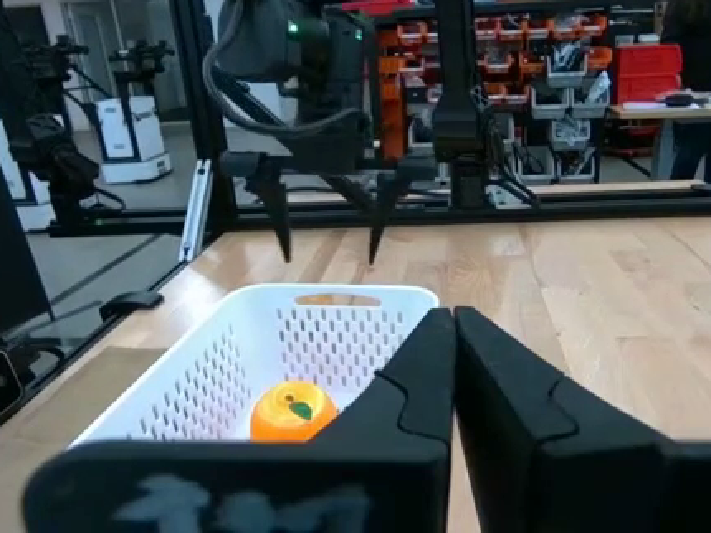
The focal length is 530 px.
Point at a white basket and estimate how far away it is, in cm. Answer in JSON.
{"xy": [271, 340], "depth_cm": 38.7}
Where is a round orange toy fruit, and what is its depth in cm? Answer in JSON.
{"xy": [293, 411], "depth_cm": 30.3}
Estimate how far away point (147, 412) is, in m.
0.275
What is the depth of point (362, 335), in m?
0.372
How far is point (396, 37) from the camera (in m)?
2.318
